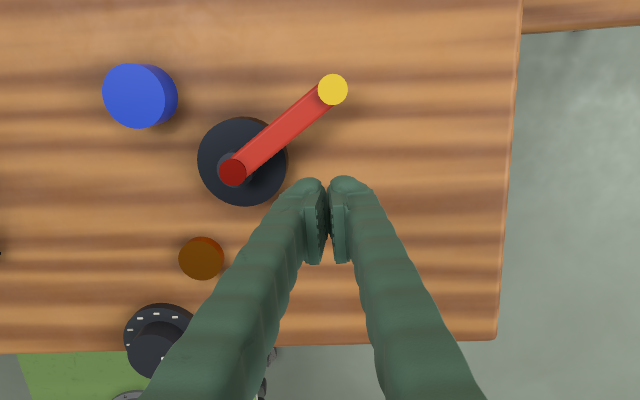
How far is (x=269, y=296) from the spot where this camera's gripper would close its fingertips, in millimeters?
106

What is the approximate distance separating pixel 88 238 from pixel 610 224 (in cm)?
142.8

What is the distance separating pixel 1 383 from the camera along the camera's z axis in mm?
1563

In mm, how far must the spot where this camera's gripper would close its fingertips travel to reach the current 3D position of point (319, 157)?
227

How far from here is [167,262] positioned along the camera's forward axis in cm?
50.5

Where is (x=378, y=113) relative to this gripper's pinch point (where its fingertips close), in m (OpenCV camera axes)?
(0.060, -0.103, 0.202)

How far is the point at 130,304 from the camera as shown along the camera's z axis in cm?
52.7

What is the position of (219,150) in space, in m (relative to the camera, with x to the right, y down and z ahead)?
(-0.111, -0.055, 0.434)

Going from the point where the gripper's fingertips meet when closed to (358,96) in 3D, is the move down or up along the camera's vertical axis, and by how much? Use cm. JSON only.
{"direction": "up", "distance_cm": 12.1}

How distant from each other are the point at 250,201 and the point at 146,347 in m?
0.236

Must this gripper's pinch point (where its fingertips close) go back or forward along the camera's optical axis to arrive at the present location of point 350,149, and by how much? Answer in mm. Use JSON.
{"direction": "forward", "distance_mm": 216}

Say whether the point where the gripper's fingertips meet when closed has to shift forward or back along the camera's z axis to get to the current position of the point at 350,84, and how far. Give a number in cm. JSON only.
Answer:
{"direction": "forward", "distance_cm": 19.4}

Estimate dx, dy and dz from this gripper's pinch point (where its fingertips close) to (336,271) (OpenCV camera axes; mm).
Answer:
(16, 83, 264)

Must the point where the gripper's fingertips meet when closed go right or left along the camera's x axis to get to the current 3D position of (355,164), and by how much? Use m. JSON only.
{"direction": "right", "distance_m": 0.036}

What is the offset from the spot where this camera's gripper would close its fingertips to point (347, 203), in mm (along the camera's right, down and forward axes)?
(10, -6, -31)

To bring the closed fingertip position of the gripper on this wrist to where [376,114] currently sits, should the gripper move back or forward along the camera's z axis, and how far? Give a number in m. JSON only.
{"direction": "forward", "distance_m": 0.203}

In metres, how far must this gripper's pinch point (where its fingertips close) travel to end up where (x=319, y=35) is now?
0.255

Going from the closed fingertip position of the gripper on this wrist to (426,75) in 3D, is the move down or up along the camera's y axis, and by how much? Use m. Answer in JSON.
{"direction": "up", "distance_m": 0.141}

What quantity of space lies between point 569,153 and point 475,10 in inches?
38.90

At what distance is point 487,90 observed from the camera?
42.3 centimetres
